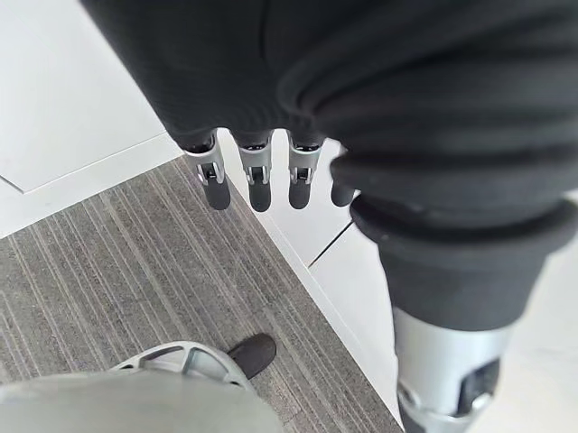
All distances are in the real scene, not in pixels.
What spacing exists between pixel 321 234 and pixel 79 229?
1.867 ft

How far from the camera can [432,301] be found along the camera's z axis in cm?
6.1

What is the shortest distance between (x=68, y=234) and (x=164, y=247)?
217mm

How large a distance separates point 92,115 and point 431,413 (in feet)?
1.91

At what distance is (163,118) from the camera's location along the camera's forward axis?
9.2 centimetres

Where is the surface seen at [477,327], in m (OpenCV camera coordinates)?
(0.040, 0.022, 0.060)

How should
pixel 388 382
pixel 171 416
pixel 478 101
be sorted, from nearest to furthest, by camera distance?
1. pixel 478 101
2. pixel 171 416
3. pixel 388 382

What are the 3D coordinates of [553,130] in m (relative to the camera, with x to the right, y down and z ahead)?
(0.043, -0.016, 0.046)

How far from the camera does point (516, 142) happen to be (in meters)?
0.05

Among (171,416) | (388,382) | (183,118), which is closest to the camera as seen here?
(183,118)

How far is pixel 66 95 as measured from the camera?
392mm

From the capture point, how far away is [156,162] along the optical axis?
26.91 inches

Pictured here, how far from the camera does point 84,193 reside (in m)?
0.64

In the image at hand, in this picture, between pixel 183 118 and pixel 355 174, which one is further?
pixel 183 118

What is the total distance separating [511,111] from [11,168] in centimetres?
70.8

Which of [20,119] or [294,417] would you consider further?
[294,417]

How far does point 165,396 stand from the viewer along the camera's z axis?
0.15m

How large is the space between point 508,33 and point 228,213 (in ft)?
2.23

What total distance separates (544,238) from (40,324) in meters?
0.80

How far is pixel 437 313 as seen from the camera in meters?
0.06

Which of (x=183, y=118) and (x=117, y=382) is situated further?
(x=117, y=382)

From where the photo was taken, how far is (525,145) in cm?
4.7

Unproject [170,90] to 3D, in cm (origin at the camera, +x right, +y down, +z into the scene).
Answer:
(-3.5, -3.7, 7.5)
